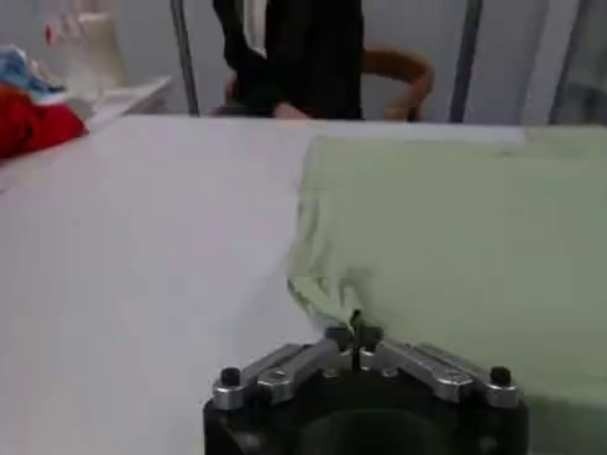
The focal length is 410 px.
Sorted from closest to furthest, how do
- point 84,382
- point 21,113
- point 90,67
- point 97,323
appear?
point 84,382, point 97,323, point 21,113, point 90,67

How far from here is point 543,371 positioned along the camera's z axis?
0.842ft

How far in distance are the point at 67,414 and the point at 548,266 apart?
1.252 feet

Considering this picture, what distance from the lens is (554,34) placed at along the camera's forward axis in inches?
60.28

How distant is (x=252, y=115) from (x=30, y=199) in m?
0.687

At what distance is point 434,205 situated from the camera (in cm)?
44.3

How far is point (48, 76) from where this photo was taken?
89.1 centimetres

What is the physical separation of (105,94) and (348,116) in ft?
1.904

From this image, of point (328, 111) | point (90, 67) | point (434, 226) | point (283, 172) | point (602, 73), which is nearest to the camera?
point (434, 226)

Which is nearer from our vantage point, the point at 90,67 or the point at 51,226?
the point at 51,226

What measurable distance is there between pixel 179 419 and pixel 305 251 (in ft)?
0.582

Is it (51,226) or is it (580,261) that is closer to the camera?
(580,261)

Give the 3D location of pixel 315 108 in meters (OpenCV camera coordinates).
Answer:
(0.034, -0.310, 1.064)

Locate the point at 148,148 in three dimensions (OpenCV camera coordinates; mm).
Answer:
(-226, -115, 614)

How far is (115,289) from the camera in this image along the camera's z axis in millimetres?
348

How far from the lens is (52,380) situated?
27.4 cm

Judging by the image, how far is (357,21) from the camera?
1.066m

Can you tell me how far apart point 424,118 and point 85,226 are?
1.759 metres

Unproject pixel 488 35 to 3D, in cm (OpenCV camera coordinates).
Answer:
(79.0, -81.7, 168.8)

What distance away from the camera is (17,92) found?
0.640m

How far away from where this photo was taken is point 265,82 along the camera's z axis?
1.077 meters

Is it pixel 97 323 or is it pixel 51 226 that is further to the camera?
pixel 51 226

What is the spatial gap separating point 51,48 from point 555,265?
0.860 m
